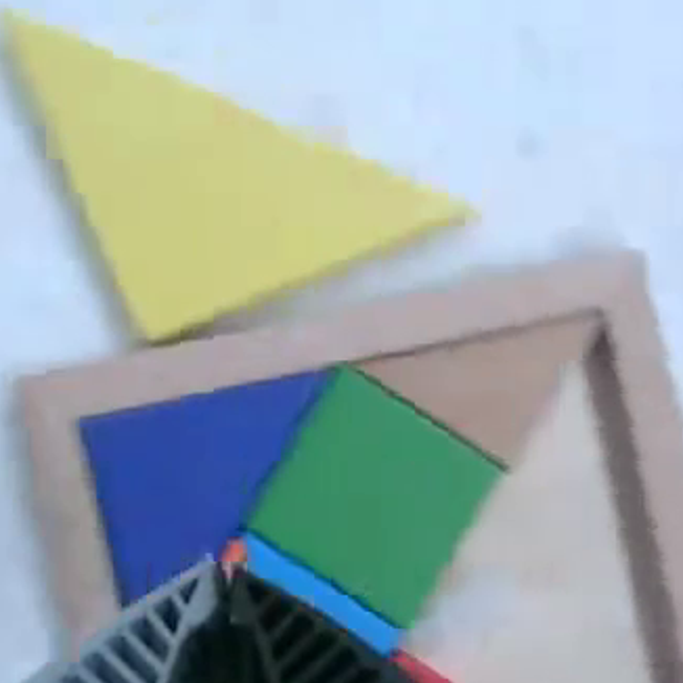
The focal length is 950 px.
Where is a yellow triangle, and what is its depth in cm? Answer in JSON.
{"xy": [204, 195], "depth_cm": 17.0}
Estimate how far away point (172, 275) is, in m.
0.169
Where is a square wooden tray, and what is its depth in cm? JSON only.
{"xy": [675, 554], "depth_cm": 17.1}
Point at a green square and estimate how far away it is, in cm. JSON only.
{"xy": [371, 482], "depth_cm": 16.8}
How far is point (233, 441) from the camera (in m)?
0.168
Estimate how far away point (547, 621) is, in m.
0.174
